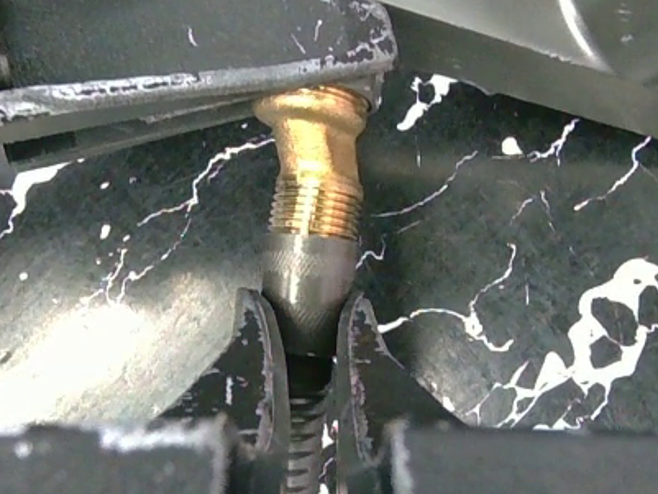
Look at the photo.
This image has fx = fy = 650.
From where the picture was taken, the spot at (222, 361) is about 103mm away.
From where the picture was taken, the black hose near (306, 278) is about 136mm away.
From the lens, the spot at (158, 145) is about 209mm away.
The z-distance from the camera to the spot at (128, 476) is 40mm.
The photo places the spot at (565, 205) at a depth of 202mm.
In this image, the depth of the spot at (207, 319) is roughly 202mm.
